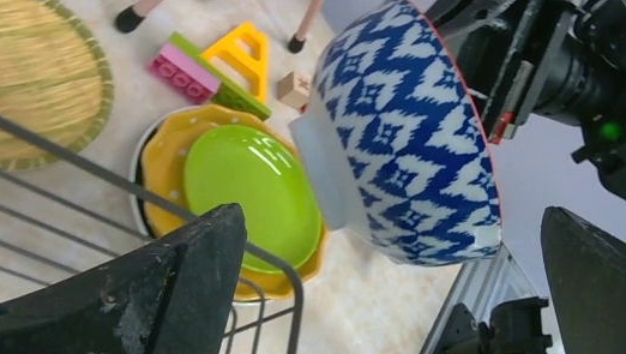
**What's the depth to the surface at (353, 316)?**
576 mm.

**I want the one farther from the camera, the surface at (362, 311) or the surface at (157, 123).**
The surface at (362, 311).

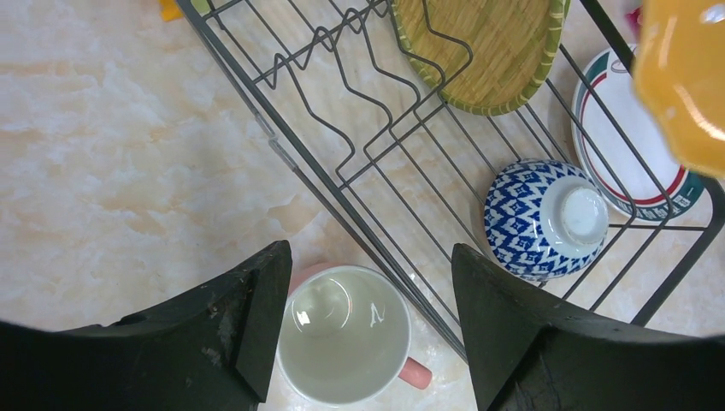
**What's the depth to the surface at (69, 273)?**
267 mm.

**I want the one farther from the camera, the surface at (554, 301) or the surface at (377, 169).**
The surface at (377, 169).

